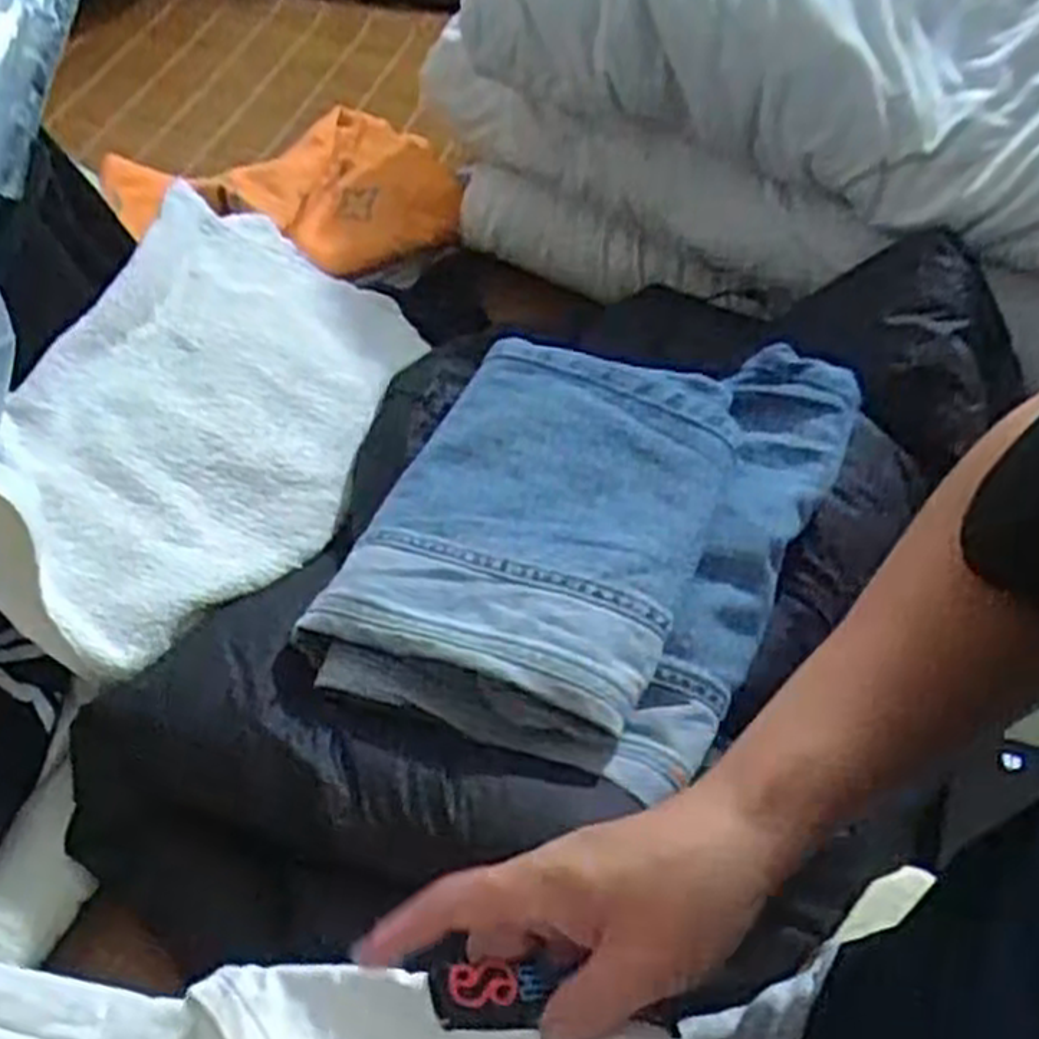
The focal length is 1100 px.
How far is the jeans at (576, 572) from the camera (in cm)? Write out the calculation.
Edge pixels: (790, 347), (597, 779)
Real size ~ 23.2 cm
Apparent size = sqrt((790 - 597)**2 + (779 - 347)**2) = 473 px
Distance from the camera = focal length * real size / apparent size = 1100 * 23.2 / 473 = 54.0 cm
